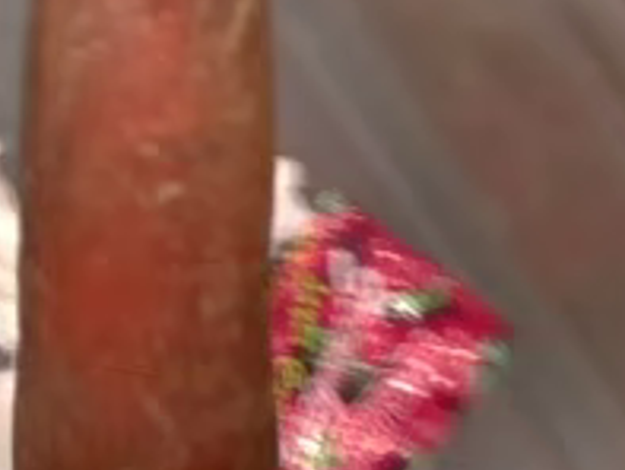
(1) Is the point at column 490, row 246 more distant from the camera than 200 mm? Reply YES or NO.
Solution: YES
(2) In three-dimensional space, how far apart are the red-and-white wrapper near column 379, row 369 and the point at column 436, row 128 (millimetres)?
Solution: ~71 mm
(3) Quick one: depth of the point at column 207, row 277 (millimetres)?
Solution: ~70 mm
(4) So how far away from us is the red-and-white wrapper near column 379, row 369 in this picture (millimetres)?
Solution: ~277 mm
